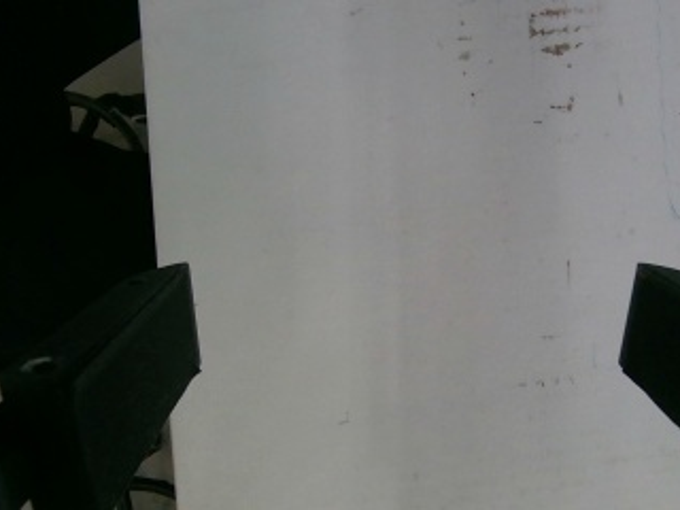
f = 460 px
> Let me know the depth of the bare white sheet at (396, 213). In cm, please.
It's 26.7cm away.
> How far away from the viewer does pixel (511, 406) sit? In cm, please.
26.8cm from the camera.
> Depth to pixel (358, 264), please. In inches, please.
Approximately 10.6in.
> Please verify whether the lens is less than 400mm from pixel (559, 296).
Yes.
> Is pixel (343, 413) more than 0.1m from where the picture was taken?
Yes.
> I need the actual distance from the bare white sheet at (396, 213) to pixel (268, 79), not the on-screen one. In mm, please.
They're about 106mm apart.
